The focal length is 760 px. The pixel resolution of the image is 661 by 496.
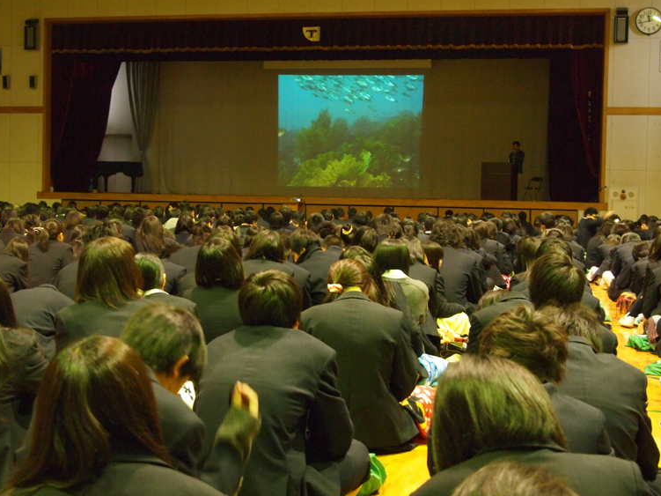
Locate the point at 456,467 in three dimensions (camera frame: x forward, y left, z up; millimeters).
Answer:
(1616, -266, -463)

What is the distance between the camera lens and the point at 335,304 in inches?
143

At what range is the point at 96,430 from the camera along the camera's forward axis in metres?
1.46

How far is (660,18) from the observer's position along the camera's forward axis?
1387 centimetres

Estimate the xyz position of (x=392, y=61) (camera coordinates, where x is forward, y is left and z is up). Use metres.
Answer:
(17.57, -1.42, 4.30)

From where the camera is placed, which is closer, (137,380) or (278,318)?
(137,380)

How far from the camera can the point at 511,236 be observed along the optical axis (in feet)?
33.6

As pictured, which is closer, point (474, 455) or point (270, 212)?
point (474, 455)

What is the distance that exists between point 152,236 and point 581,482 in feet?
17.1

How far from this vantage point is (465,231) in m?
6.90

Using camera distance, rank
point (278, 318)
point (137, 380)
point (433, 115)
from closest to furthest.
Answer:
point (137, 380)
point (278, 318)
point (433, 115)

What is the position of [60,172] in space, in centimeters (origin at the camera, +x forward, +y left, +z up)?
(1666, 591, 166)

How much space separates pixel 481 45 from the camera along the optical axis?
14.2 meters

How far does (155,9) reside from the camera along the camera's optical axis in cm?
1511

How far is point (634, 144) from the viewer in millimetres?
14166

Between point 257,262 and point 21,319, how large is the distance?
176 cm

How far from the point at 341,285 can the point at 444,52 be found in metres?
11.9

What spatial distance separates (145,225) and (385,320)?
3342 millimetres

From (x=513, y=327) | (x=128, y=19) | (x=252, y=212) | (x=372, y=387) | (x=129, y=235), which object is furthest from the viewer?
(x=128, y=19)

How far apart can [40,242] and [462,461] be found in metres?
5.33

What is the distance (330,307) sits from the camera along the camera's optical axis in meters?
3.63

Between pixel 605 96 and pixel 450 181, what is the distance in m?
4.82
